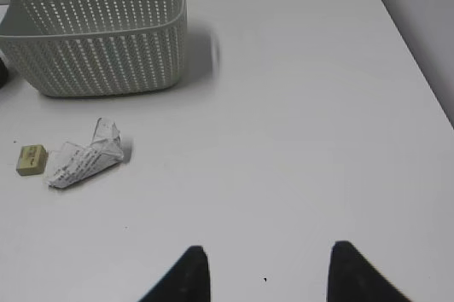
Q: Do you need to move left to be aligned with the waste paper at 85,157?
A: Yep.
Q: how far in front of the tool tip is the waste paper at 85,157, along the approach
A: 29.6 cm along the approach axis.
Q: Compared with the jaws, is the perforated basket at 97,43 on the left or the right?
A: Left, I think.
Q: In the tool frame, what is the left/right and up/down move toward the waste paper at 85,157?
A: Move 17.7 cm left and 7.0 cm down.
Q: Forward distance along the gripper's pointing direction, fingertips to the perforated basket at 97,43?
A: 35.9 cm along the approach axis.
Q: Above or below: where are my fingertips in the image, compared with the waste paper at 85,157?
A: In the image, the fingertips are below the waste paper at 85,157.
